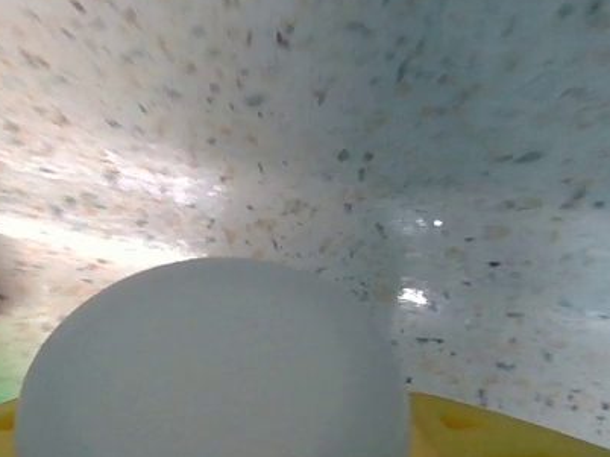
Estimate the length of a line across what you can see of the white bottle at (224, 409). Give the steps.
Actual size ≈ 4.5 cm
Opposite edges: (18, 409), (407, 409)
Apparent size = 407 − 18 = 389 px
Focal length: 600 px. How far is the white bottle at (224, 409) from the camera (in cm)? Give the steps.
Distance = focal length × actual size / apparent size = 600 × 4.5 / 389 = 6.9 cm
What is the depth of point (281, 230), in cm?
12.9
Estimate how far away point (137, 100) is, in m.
0.12
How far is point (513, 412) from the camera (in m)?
0.14
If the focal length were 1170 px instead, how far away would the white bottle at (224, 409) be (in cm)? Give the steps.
Distance = focal length × actual size / apparent size = 1170 × 4.5 / 389 = 13.5 cm
